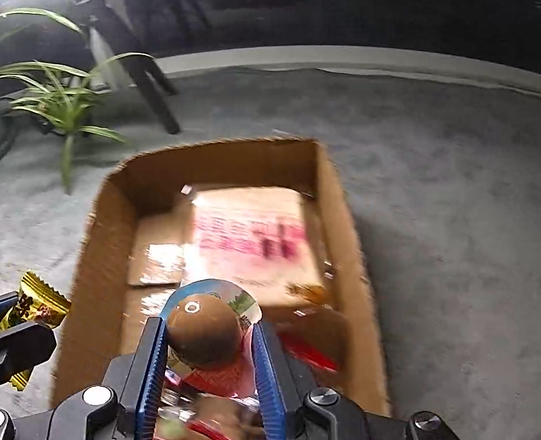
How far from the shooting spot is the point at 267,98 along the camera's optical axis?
1.366 feet

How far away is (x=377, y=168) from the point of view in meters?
0.332

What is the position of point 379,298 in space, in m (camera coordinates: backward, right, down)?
(-0.248, 0.082, 0.056)

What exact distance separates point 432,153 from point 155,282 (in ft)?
0.985

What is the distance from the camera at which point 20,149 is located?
402 millimetres

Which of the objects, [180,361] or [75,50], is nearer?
[180,361]

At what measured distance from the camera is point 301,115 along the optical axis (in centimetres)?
39.0

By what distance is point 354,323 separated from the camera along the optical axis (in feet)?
0.648

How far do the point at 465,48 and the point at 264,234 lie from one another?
1.555 ft

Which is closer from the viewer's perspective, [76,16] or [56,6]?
[76,16]

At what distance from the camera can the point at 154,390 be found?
0.081m

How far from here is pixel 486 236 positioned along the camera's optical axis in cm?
27.7

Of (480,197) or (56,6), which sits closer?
(480,197)

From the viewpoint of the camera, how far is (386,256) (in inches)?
10.64

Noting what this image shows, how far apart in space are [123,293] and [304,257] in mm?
138

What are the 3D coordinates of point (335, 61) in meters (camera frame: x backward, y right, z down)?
(-0.453, 0.098, -0.219)

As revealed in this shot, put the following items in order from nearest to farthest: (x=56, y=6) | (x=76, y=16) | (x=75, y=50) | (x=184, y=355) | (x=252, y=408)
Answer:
1. (x=184, y=355)
2. (x=252, y=408)
3. (x=76, y=16)
4. (x=56, y=6)
5. (x=75, y=50)

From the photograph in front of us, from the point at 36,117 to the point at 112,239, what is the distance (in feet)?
1.132

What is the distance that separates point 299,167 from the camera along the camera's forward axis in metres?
0.280

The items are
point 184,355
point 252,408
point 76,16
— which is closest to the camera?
point 184,355

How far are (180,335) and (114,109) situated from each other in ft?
1.356

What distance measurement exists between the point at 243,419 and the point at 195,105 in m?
0.360

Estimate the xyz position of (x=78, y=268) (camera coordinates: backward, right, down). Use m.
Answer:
(-0.198, -0.121, 0.030)
